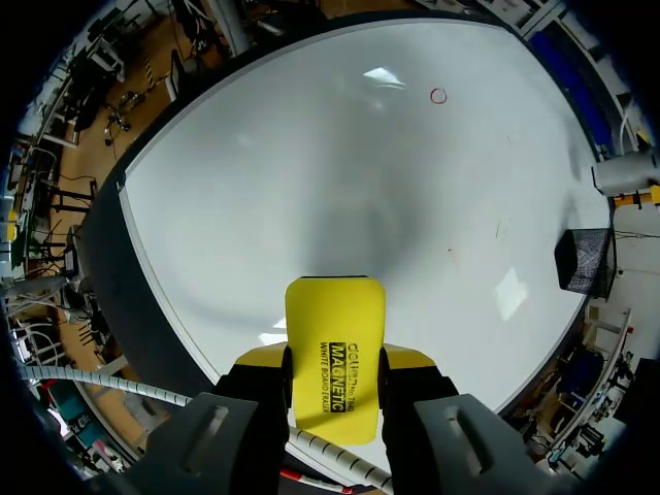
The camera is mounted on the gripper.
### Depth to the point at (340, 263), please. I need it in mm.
180 mm

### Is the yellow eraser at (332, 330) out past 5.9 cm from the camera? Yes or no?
yes

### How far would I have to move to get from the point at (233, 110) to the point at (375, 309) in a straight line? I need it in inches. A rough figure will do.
9 in

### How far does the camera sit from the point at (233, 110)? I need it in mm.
172 mm

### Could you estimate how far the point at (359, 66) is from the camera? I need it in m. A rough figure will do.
0.17 m

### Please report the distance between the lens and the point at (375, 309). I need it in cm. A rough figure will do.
9 cm

